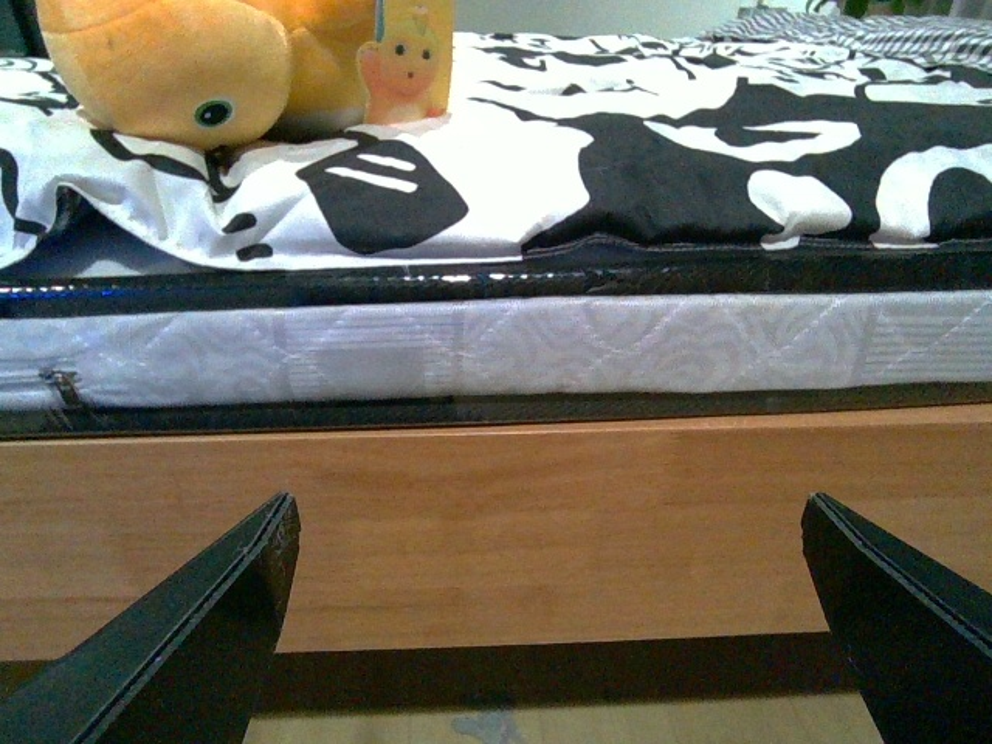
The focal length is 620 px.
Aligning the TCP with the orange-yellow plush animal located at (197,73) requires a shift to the left.
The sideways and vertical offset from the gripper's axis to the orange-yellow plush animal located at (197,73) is 14.5 cm left and 5.1 cm up.
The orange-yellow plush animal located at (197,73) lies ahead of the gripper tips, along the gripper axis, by 23.5 cm.
